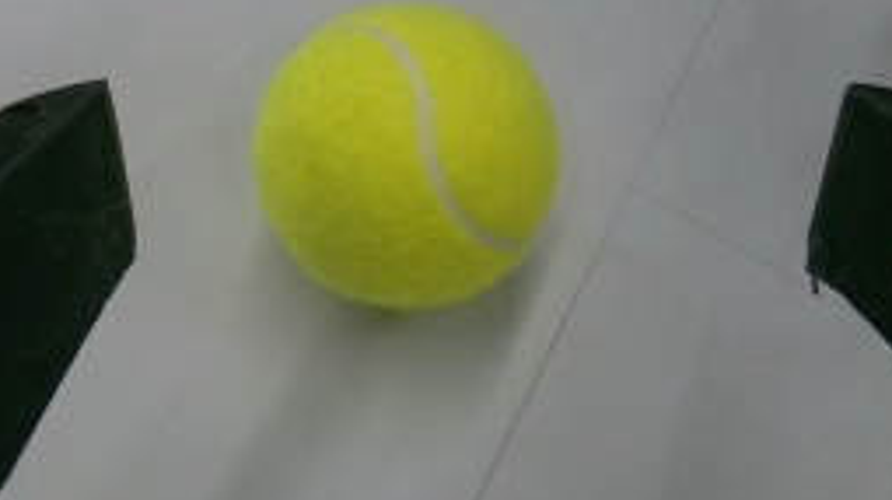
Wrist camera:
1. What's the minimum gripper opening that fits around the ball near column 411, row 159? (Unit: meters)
approx. 0.061 m
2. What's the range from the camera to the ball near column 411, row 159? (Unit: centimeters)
approx. 13.9 cm
